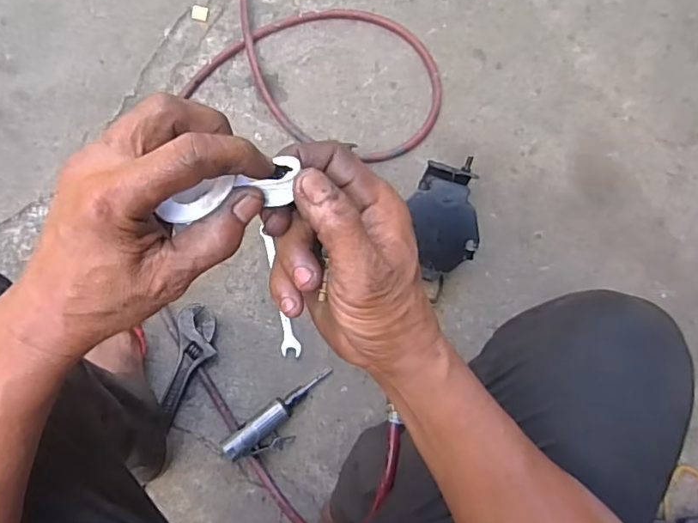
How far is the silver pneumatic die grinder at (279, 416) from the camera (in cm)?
75.9
